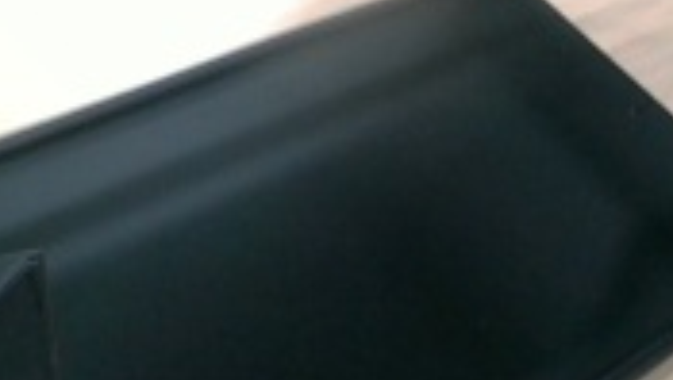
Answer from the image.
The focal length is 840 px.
Depth difference? the surface at 490,55 vs. the surface at 521,201.
Answer: around 5 cm
Measured from the camera, is the surface at 194,174 farther than the surface at 405,51?
Answer: no
how about the surface at 155,101, is it farther than 20 cm from the camera
Answer: yes
How far off is the surface at 17,113 from whoever took this picture?
Answer: around 33 cm
I want to know how far the surface at 436,247 is from the camera.
Answer: around 30 cm
